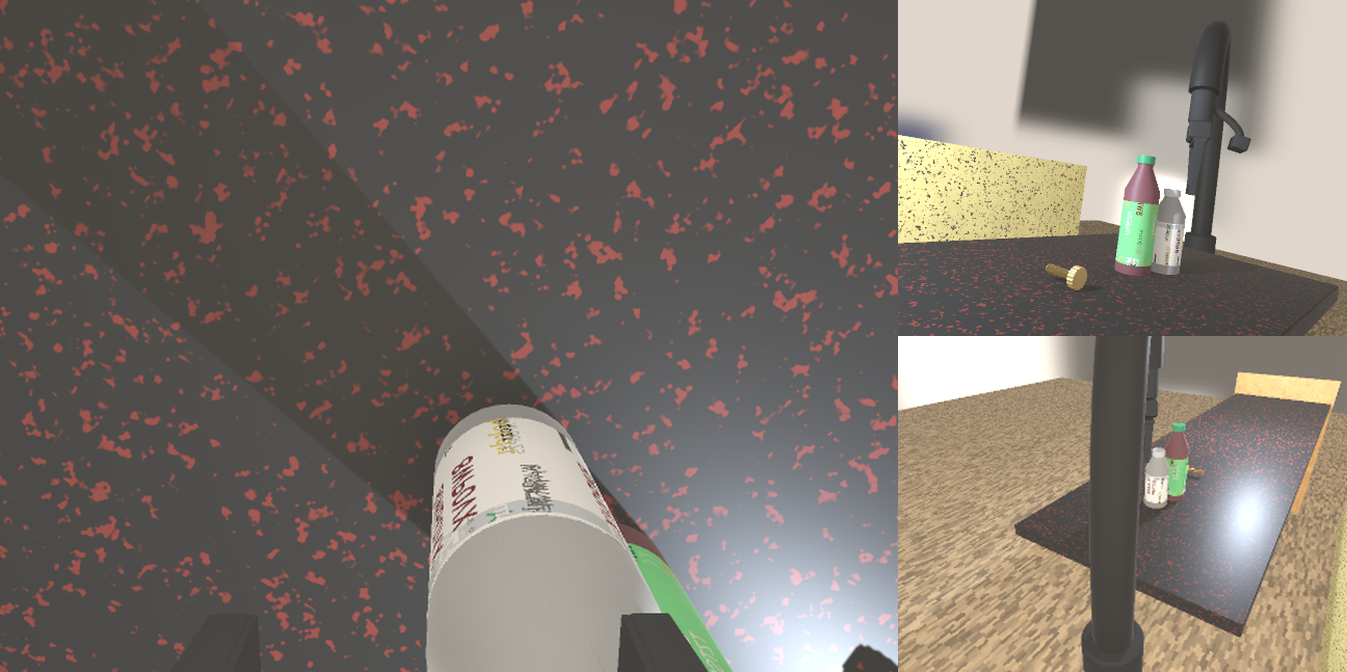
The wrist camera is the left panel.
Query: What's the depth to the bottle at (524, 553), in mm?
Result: Around 138 millimetres.
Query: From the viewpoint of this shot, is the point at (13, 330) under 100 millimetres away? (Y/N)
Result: N.
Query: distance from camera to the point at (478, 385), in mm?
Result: Around 233 millimetres.
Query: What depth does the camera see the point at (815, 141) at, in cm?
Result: Around 21.4 centimetres.
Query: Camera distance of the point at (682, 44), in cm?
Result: Around 20.7 centimetres.
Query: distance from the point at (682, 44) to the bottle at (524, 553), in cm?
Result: Around 17.4 centimetres.
